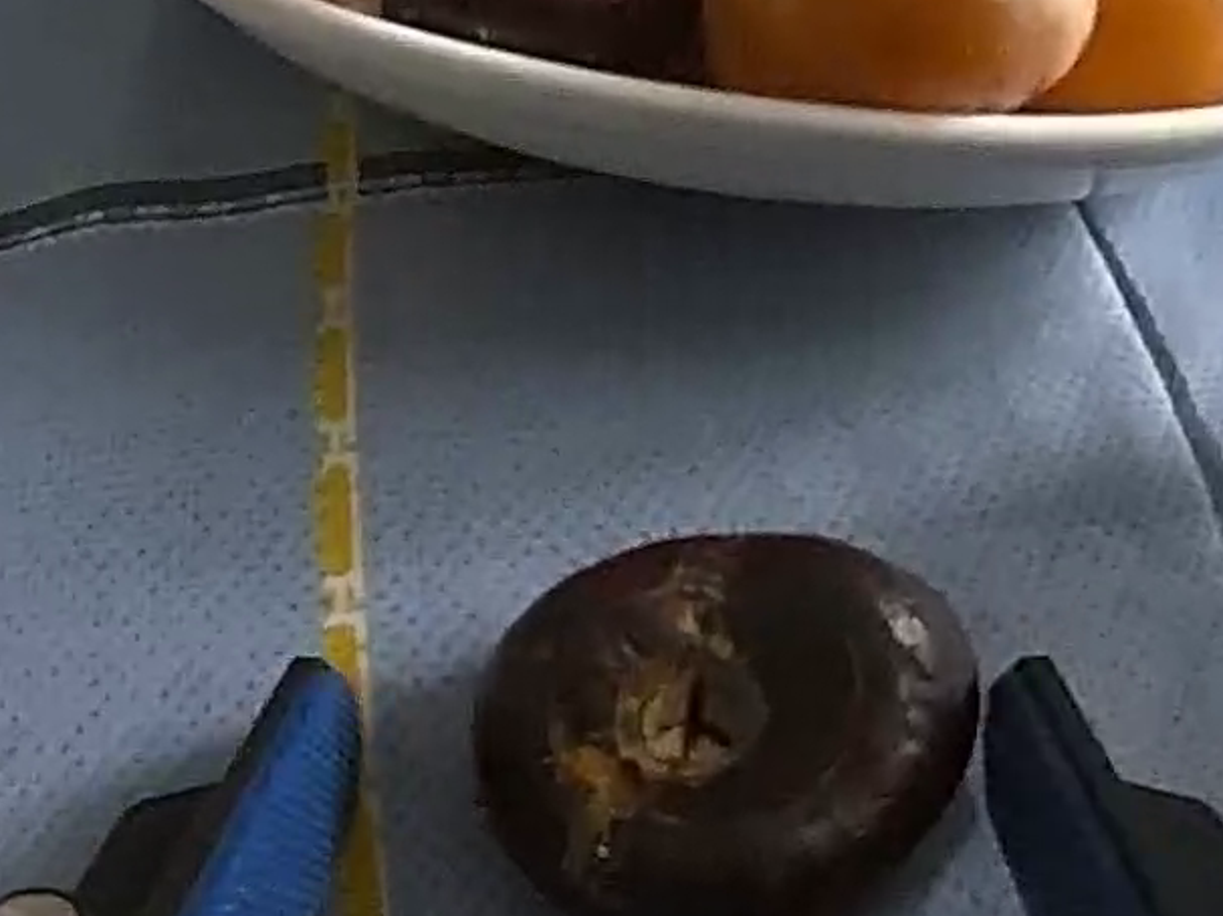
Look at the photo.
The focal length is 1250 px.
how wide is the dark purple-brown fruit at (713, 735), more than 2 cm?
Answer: Yes.
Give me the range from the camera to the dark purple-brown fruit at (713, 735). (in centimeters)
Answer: 10.8
